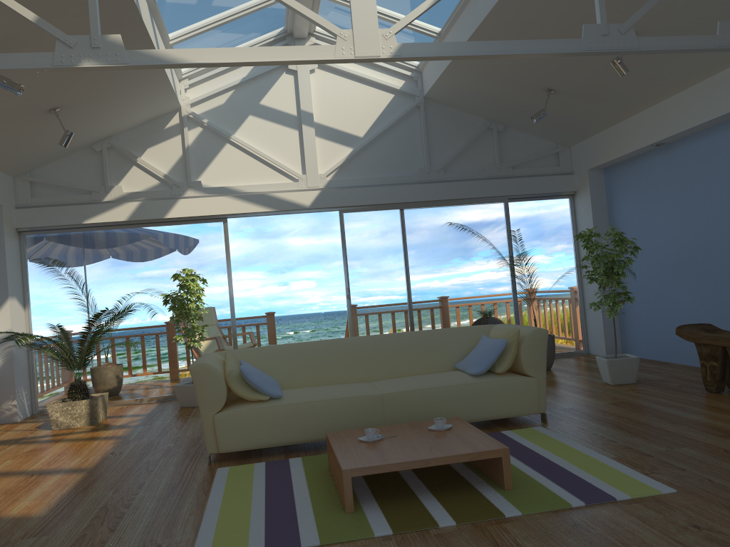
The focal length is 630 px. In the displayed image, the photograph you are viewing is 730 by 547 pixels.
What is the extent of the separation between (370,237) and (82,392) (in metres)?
3.43

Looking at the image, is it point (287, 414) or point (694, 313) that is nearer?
point (287, 414)

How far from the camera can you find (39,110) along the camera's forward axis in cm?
554

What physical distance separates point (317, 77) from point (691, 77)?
3.93 m

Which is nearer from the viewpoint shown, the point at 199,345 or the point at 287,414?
the point at 287,414

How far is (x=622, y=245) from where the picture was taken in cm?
556

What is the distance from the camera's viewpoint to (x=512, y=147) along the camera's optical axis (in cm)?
771

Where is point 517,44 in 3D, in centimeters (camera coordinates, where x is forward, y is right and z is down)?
(350, 84, -127)

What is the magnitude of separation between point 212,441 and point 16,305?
3.77m

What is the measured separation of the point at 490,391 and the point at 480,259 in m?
3.49

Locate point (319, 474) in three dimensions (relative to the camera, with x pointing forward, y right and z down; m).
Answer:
(3.52, -0.25, 1.12)

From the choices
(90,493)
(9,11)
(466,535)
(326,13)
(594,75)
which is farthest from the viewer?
(326,13)

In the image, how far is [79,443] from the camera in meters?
5.03

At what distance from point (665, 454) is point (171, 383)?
5225 millimetres

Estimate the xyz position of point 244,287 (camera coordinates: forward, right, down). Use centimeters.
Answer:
(1355, -259, 30)

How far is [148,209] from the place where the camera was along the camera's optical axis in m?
6.93

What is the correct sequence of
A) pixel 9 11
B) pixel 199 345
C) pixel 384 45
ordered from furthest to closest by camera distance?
pixel 199 345 > pixel 9 11 > pixel 384 45

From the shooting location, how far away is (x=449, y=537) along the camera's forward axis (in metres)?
2.52

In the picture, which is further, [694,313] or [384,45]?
[694,313]

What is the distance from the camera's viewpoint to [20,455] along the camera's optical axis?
15.7ft

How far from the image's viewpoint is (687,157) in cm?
599

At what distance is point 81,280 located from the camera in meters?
6.91

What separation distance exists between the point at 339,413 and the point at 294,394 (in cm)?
36
